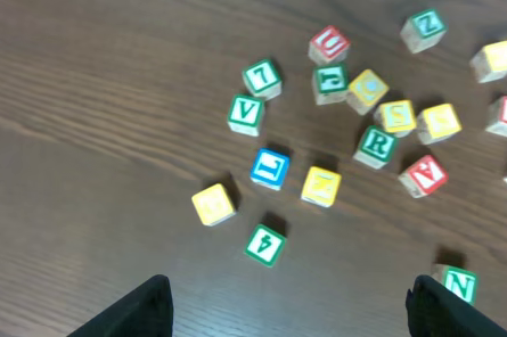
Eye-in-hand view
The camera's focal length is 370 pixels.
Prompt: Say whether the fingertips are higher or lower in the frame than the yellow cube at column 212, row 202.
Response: lower

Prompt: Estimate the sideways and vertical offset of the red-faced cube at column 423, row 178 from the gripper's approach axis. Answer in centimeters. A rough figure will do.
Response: right 13cm and down 9cm

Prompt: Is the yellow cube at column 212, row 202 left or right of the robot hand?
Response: left

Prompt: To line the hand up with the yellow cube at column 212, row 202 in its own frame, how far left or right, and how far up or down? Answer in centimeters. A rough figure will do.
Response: left 7cm and down 11cm

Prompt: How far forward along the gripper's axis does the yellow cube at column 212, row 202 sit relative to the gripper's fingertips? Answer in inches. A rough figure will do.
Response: 9in

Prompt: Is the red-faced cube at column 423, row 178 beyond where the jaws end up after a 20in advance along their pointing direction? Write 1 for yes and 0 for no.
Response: 0

